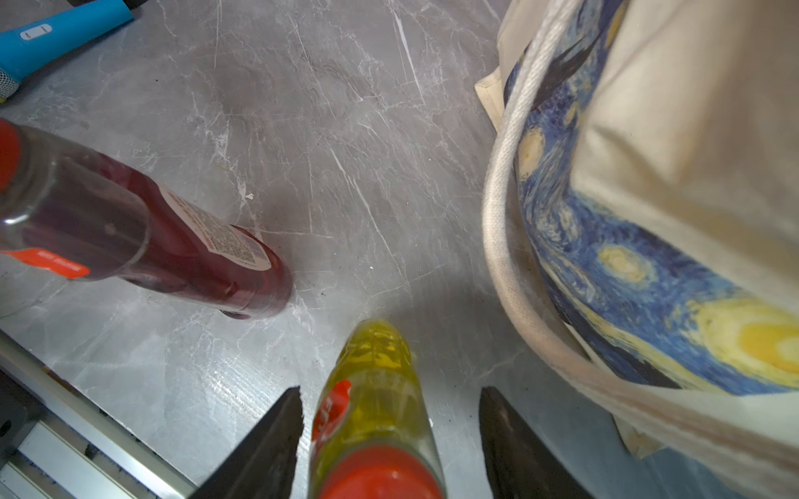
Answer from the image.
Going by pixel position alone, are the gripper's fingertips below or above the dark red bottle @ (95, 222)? Below.
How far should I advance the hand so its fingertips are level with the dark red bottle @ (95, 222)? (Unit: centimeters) 2.7 cm.
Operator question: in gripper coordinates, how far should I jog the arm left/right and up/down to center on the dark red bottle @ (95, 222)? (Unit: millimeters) 103 mm to the left, 51 mm up.
